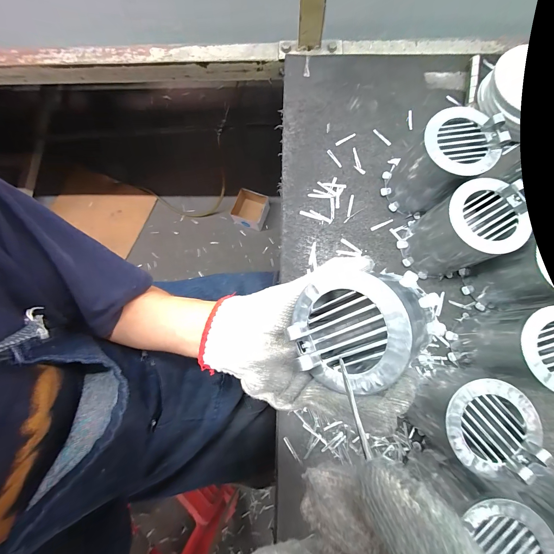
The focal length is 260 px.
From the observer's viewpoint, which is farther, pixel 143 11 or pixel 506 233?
pixel 143 11

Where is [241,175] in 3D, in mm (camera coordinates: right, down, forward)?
(-176, -503, 1298)

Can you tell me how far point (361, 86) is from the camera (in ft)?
1.463

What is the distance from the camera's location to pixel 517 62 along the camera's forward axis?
0.391m

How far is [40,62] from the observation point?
1.603 feet

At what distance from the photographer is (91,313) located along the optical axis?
260mm

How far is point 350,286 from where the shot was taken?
0.608 feet

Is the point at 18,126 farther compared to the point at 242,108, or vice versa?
the point at 18,126

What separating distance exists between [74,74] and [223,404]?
0.666 meters

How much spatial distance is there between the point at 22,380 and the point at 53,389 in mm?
42

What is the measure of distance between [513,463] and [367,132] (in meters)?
0.458

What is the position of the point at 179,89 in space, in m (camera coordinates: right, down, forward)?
(-0.505, -0.975, 1.355)

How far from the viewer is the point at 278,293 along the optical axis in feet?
0.758

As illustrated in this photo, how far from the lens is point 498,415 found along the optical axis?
25.2 centimetres

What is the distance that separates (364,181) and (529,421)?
352 mm

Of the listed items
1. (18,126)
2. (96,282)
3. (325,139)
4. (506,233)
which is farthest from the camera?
(18,126)

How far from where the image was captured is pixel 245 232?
1219mm

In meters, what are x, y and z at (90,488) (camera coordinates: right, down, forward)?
(-0.158, 0.180, 0.222)

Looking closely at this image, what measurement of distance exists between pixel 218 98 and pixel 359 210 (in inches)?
51.50

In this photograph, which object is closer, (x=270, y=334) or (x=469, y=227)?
(x=270, y=334)

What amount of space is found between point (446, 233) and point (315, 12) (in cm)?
40.4

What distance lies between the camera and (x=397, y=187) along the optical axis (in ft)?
1.222

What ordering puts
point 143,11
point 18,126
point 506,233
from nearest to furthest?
point 506,233 < point 143,11 < point 18,126
